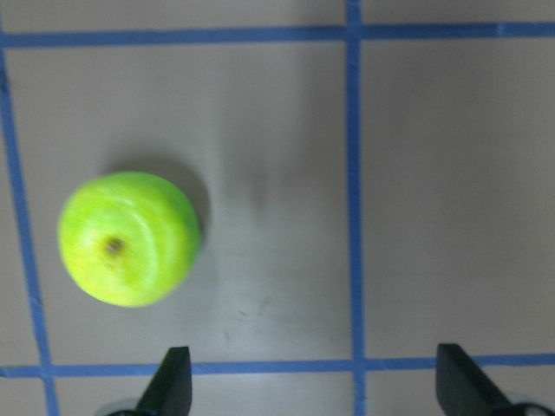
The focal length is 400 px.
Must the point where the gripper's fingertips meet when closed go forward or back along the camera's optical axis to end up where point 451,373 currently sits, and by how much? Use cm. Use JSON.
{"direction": "back", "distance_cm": 2.8}

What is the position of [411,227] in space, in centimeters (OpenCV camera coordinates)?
(9.6, 1.3, 29.3)

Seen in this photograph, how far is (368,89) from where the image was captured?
10.83 inches

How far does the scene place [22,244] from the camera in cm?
29.1

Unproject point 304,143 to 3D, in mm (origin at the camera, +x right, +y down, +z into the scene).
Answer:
(17, -46, 281)

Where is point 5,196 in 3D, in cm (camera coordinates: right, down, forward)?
(-19.4, -0.9, 28.4)

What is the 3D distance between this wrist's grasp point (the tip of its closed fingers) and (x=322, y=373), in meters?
0.170

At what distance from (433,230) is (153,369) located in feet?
0.776

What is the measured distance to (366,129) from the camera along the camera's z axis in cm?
28.0

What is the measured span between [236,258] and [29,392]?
19.6 centimetres

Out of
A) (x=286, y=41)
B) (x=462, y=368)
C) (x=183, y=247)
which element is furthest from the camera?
(x=286, y=41)

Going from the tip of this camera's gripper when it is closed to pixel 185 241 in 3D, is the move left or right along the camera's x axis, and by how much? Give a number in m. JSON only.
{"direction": "left", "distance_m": 0.071}

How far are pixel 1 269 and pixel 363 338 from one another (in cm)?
27.5

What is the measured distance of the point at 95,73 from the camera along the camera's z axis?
27.0 centimetres

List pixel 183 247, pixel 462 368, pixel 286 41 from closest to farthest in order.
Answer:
1. pixel 462 368
2. pixel 183 247
3. pixel 286 41

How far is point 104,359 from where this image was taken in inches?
12.15

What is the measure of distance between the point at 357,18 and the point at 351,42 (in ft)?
0.052

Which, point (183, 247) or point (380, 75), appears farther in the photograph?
point (380, 75)

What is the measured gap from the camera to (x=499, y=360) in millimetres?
314

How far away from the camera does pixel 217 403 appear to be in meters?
0.317

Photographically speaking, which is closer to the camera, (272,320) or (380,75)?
(380,75)

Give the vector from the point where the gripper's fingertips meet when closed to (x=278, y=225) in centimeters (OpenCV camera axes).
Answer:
(-1.3, -4.6, 13.2)

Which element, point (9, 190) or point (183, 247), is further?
point (9, 190)

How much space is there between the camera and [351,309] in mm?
304

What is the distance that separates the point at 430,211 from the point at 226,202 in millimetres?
147

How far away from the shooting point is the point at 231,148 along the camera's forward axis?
0.921ft

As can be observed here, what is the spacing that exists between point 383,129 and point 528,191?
0.116m
